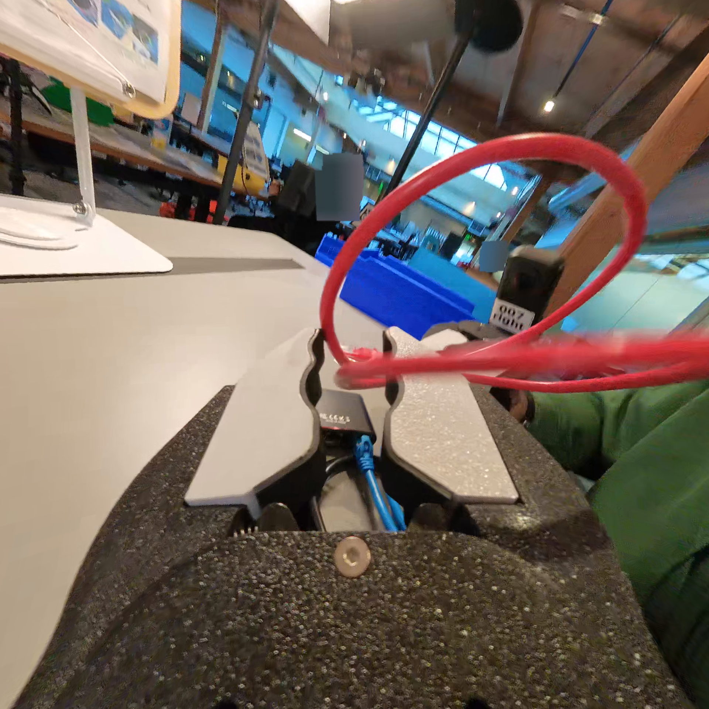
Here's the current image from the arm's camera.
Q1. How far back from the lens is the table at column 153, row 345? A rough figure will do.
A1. About 25 centimeters

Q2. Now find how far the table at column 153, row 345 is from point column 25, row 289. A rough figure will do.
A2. About 10 centimeters

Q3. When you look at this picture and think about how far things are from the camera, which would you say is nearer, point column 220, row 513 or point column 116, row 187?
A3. Point column 220, row 513

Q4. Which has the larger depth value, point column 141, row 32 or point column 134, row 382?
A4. Point column 141, row 32

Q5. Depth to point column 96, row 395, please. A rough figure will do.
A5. About 19 centimeters

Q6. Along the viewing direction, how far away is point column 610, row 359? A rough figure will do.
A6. About 7 centimeters

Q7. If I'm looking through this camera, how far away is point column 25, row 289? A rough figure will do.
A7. About 24 centimeters

